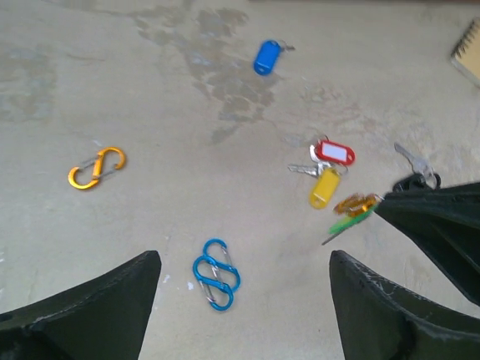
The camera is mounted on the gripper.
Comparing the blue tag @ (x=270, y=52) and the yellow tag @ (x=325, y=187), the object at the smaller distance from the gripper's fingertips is the yellow tag.
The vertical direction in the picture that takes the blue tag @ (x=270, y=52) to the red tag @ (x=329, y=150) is down.
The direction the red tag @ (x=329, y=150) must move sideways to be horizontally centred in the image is left.
